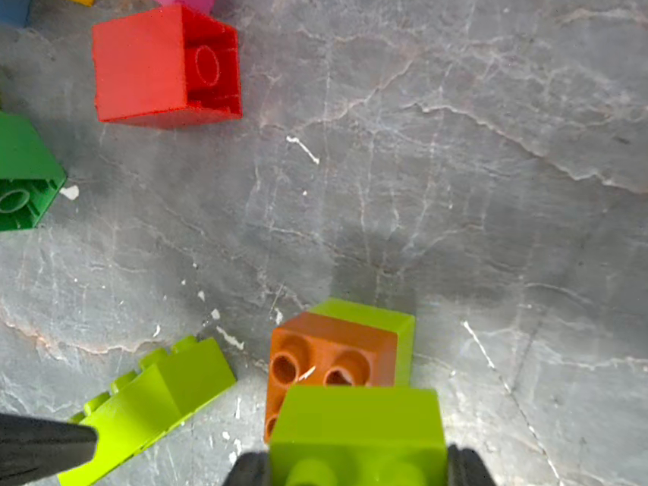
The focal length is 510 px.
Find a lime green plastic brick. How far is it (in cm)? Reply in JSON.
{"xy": [180, 376], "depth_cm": 17.4}
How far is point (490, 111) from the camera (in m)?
0.157
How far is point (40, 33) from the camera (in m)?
0.231
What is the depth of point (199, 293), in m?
0.199
